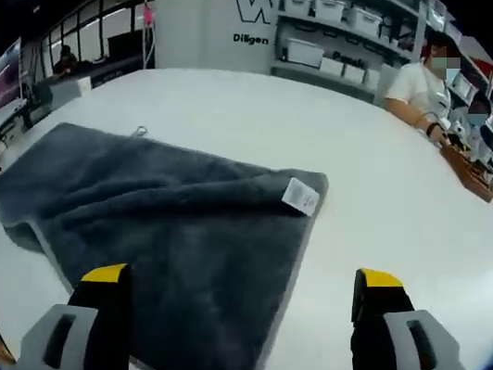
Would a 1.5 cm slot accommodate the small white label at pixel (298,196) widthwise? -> no
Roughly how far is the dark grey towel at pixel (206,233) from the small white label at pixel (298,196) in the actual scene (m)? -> The dark grey towel at pixel (206,233) and the small white label at pixel (298,196) are 0.117 m apart.
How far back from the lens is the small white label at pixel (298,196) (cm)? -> The range from the camera to the small white label at pixel (298,196) is 22.8 cm.
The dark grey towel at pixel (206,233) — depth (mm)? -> The z-distance from the camera to the dark grey towel at pixel (206,233) is 203 mm.
